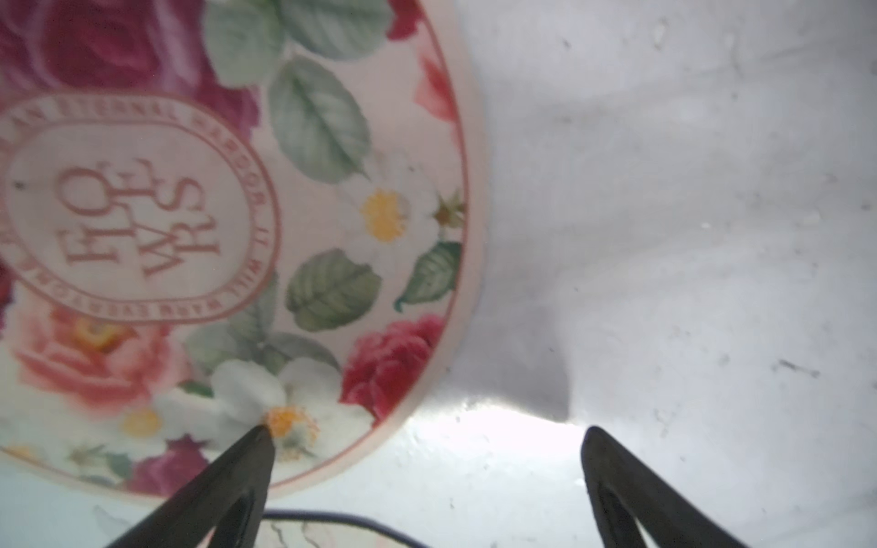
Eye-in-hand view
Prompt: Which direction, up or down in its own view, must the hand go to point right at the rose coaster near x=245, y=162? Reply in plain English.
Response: Head up to aim at the rose coaster near x=245, y=162.

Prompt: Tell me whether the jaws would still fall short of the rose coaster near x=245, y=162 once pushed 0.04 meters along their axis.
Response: no

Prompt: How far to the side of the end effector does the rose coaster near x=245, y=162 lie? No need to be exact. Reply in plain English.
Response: 0.05 meters left or so.

